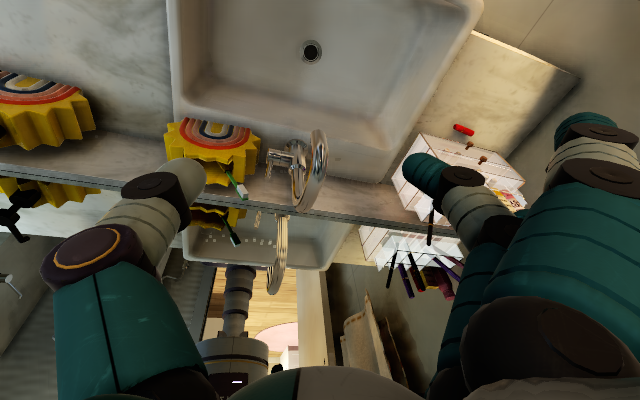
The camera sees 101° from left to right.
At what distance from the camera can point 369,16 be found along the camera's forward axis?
1.641 feet

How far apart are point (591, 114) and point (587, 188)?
102 mm

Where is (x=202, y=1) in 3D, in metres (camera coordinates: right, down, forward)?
(-0.197, -0.333, 0.443)

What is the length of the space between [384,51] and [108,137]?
56.5 cm

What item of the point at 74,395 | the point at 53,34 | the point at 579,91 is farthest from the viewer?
the point at 579,91

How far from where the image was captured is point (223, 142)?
1.501ft

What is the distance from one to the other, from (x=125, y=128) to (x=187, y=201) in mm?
455

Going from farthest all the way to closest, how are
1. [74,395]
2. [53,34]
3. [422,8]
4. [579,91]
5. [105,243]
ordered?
[579,91], [422,8], [53,34], [105,243], [74,395]

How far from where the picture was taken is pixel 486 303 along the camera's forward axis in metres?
0.070

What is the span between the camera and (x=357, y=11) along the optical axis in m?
0.493

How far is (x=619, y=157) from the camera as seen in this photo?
0.349 feet

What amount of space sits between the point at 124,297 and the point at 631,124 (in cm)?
70.6

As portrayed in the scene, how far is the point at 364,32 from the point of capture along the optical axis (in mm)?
519

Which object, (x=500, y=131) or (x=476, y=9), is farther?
(x=500, y=131)

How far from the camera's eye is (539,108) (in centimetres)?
55.9

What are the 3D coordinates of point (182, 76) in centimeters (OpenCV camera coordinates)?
(-23.0, -20.7, 44.2)

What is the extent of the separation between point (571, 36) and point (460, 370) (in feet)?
2.561

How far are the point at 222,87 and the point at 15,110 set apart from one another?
0.304 metres

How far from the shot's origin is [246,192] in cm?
42.1

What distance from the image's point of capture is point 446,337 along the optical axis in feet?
0.313

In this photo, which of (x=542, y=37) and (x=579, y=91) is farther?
(x=542, y=37)

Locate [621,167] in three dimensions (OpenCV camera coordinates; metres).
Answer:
(0.112, -0.012, 0.098)

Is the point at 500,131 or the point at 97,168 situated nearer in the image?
the point at 97,168
